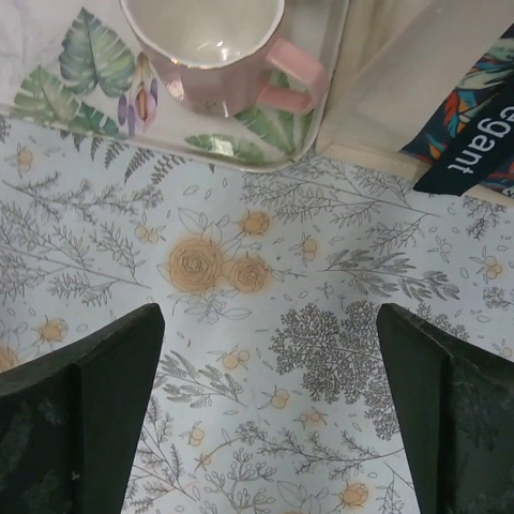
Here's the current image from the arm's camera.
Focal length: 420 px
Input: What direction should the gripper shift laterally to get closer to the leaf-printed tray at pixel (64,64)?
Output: left
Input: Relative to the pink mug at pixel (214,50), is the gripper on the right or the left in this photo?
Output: right
